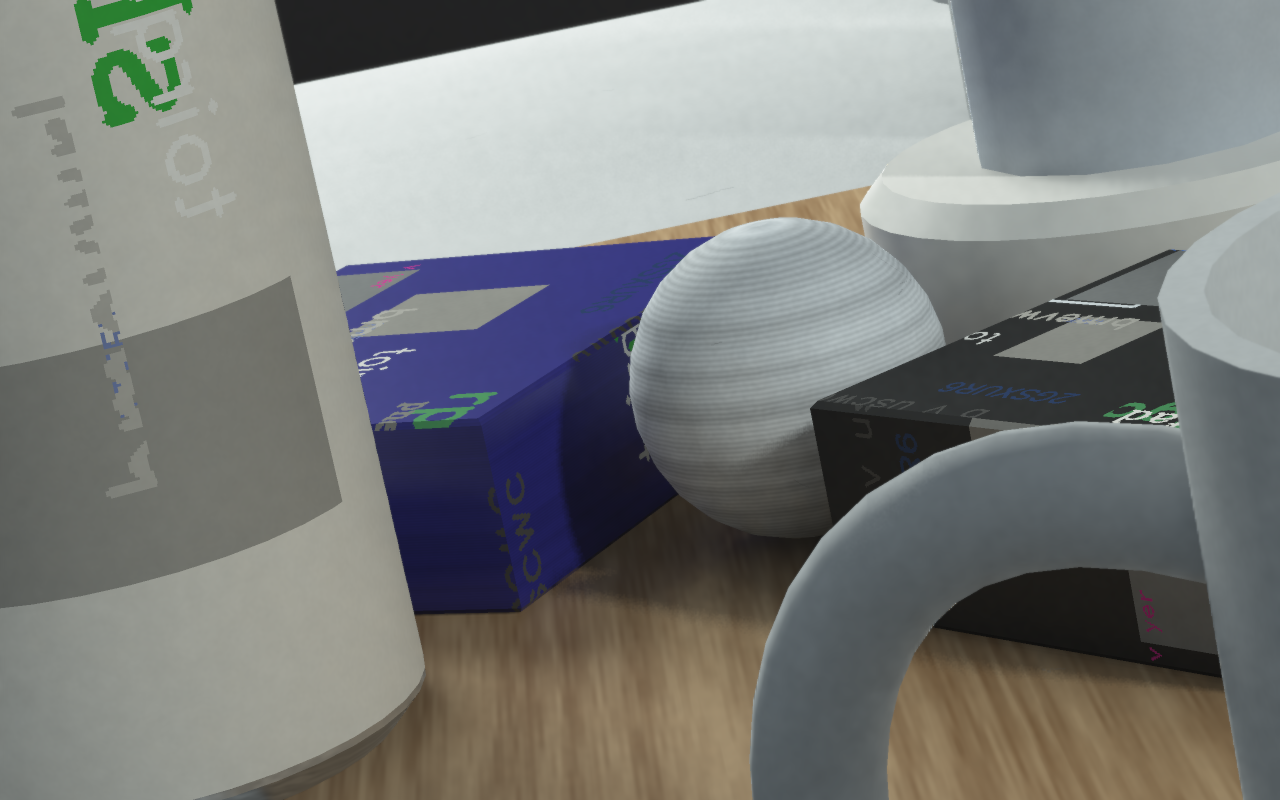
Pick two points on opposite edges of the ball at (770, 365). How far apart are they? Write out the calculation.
True size ≈ 4.2 cm
Edges: (687, 500), (853, 232)
Apparent size = √((853 − 687)² + (500 − 232)²) = 315 px
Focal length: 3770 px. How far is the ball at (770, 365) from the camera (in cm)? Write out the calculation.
Depth = focal length × true size ÷ apparent size = 3770 × 4.2 ÷ 315 = 50.3 cm
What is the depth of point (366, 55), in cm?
462.7
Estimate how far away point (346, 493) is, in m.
0.450
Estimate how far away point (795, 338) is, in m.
0.483
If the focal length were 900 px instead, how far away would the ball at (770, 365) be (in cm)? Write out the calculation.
Depth = focal length × true size ÷ apparent size = 900 × 4.2 ÷ 315 = 12.0 cm
